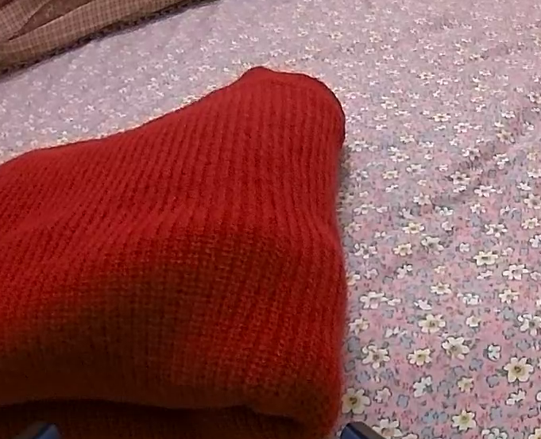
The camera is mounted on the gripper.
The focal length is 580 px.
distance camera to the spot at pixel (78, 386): 0.183 meters
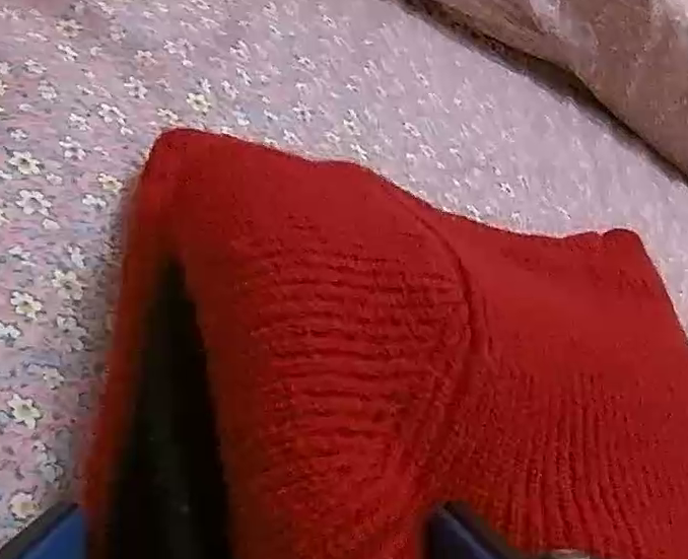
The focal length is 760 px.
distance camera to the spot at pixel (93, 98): 0.276 meters
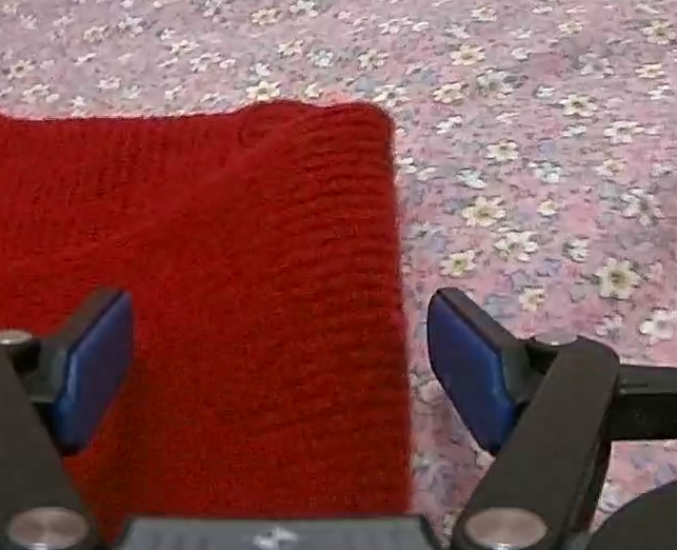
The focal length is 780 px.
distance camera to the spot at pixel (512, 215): 0.209 meters
